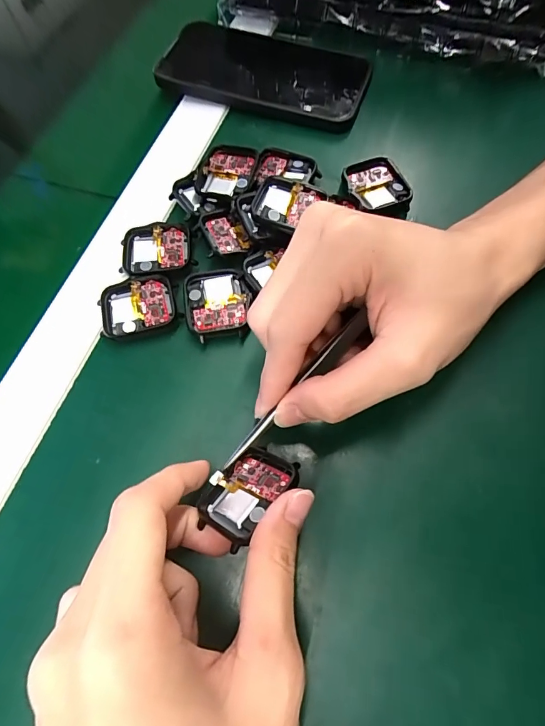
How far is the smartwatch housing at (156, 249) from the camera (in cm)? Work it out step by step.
Edges: (122, 249), (191, 249)
Actual span ≈ 4.4 cm
Span in the image = 191 − 122 = 69 px
Focal length ≈ 410 px
Distance = focal length × actual span / span in the image = 410 × 4.4 / 69 = 26.1 cm
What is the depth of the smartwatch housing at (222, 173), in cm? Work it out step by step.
Edges: (197, 171), (254, 171)
Actual span ≈ 3.8 cm
Span in the image = 254 − 197 = 57 px
Distance = focal length × actual span / span in the image = 410 × 3.8 / 57 = 27.3 cm
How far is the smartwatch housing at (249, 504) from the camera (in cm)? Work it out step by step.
Edges: (299, 465), (230, 548)
Actual span ≈ 5.2 cm
Span in the image = √((299 − 230)² + (548 − 465)²) = 108 px
Distance = focal length × actual span / span in the image = 410 × 5.2 / 108 = 19.7 cm
